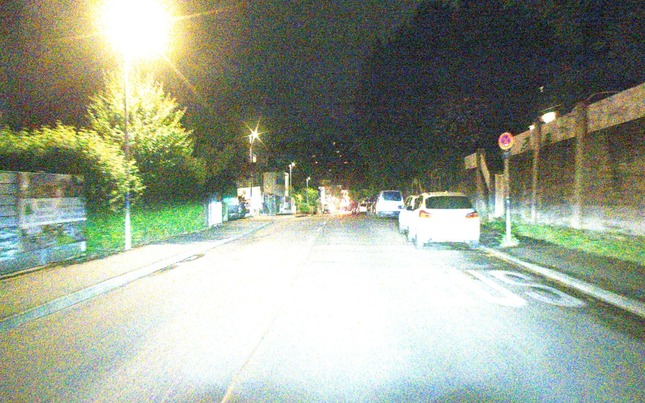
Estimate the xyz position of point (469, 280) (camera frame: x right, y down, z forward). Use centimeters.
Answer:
(254, 131, 1041)

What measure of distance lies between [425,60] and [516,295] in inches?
1339

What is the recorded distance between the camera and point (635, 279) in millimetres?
9298

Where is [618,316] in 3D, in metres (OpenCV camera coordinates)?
(3.72, 1.37, 7.52)

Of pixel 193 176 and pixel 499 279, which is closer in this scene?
pixel 499 279

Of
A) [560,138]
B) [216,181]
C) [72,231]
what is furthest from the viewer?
[216,181]

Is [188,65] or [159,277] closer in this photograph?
[159,277]

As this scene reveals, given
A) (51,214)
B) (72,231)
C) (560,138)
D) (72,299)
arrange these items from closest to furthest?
(72,299) → (51,214) → (72,231) → (560,138)

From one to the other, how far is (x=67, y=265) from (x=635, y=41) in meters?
17.0

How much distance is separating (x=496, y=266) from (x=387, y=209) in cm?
2606

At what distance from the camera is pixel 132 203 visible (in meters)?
17.5

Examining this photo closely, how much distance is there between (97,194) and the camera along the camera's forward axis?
15.1 metres

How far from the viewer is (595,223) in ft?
46.6

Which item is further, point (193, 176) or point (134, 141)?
point (193, 176)

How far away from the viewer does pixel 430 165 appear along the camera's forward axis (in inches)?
1522

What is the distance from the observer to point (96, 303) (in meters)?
9.31

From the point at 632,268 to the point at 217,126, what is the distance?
69.6 ft

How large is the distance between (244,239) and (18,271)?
1027 centimetres

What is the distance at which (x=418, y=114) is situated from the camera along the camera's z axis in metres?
41.3

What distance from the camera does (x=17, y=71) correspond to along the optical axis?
3089 cm

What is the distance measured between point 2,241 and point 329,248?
805 cm

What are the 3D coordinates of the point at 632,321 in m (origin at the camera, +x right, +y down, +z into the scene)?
(3.72, 1.37, 7.18)

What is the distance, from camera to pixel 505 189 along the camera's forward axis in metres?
23.0
